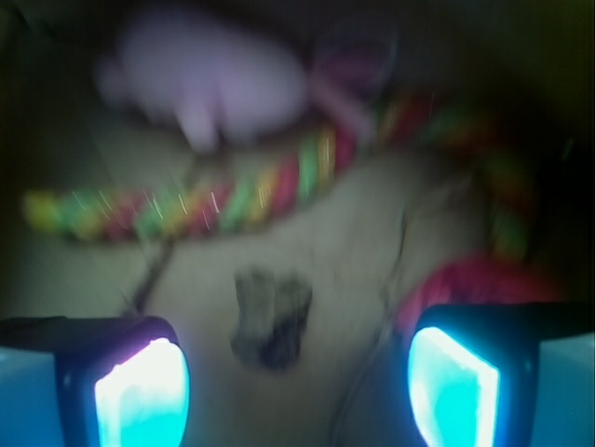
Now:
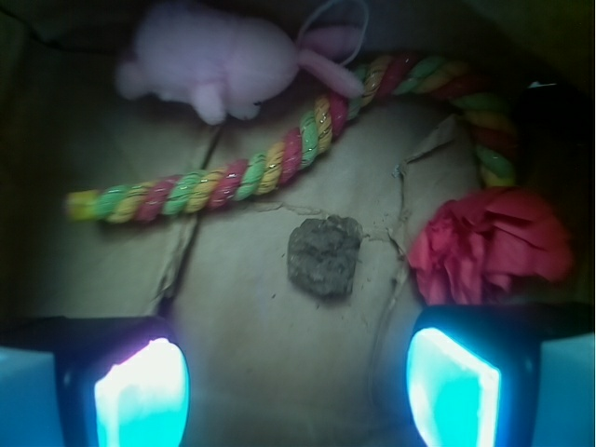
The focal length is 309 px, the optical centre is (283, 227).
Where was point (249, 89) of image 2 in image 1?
[245, 114]
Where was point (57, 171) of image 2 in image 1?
[29, 167]
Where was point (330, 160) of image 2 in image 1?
[327, 198]
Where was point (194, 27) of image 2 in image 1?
[190, 34]
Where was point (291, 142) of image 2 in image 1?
[288, 172]
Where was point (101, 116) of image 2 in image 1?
[84, 112]
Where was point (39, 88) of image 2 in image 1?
[23, 71]
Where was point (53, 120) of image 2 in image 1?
[33, 109]
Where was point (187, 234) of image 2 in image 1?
[159, 258]
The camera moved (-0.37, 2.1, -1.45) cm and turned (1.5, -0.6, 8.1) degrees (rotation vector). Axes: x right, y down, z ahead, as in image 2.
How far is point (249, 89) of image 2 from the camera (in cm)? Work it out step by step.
Same point in image 1: (245, 114)
Lens distortion: small
Without the rotation = (245, 114) rotated by (-1.5, 0.6, -8.1) degrees = (234, 129)
Shift in y = 129 - 89 = 40 px
Pixels from centre = 129 - 227 = -98 px
Depth = (focal length * move down - pixels from centre * move ahead) / shift = (309 * 2.1 - (-98) * (-1.45)) / 40 = (648.9 - 142.1) / 40 = 506.8 / 40 = 12.7 cm
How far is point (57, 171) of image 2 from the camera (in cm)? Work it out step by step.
Same point in image 1: (29, 167)
Lens distortion: too large to triangulate
Estimated depth: about 15.2 cm
